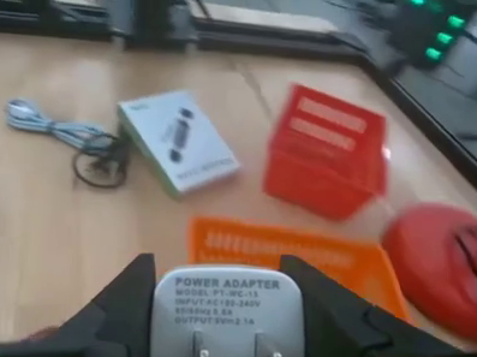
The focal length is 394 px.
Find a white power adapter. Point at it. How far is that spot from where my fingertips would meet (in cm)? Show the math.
Where the fingertips would meet: at (220, 283), depth ≈ 10.9 cm
White power adapter: at (219, 348), depth ≈ 7.8 cm
Ahead = object depth − fingertip depth = 7.8 − 10.9 = -3.1 cm
Right of the fingertips ≈ -0.3 cm
Down from the fingertips ≈ 0.8 cm
Straight-line distance = √(ahead² + right² + down²) = √((-3.1)² + (-0.3)² + 0.8²) = 3.2 cm
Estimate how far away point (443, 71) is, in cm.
321.7
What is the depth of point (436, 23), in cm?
300.5
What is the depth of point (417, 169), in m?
0.50
